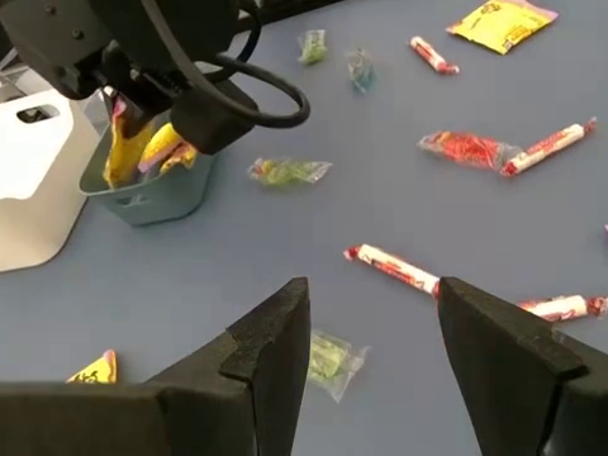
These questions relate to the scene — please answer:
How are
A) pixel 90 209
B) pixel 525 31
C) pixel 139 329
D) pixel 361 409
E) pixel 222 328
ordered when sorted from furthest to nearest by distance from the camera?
1. pixel 90 209
2. pixel 525 31
3. pixel 139 329
4. pixel 222 328
5. pixel 361 409

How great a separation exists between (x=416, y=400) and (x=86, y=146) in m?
0.446

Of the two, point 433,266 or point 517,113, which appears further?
point 517,113

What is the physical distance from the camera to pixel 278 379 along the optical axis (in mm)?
73

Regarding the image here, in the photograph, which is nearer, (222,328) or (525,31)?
(222,328)

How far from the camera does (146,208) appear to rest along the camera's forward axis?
1.260ft

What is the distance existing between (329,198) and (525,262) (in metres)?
0.163

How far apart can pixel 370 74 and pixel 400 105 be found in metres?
0.073

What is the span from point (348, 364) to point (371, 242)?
97mm

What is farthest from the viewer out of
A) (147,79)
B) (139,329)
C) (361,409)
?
(139,329)

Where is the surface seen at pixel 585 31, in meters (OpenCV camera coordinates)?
(0.279, -0.196, 0.384)

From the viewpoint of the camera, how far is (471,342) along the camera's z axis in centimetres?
8.2

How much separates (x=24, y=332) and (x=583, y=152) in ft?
1.604

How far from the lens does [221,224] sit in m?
0.380

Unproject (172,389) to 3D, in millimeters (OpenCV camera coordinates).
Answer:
(-12, 15, 39)

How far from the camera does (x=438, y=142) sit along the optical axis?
1.138 ft

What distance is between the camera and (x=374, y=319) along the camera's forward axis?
0.894 feet

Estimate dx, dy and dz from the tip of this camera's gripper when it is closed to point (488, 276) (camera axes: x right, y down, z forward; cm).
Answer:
(10.4, 1.2, 15.5)

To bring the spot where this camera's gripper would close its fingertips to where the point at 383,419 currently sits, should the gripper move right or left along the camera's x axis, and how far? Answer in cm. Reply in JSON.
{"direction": "right", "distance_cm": 2.7}

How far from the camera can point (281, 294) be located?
0.309 ft

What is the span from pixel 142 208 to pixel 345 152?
19.2 centimetres

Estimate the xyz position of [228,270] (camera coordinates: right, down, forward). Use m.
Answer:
(-0.061, 0.035, 0.343)

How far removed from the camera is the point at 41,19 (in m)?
0.231

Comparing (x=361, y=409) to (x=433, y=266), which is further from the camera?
(x=433, y=266)

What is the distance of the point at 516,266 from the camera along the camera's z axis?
0.858 feet

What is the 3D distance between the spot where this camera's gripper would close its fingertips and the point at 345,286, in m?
0.190

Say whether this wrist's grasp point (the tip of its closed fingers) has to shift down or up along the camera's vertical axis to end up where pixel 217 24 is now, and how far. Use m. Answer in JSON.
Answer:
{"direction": "up", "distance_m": 0.117}
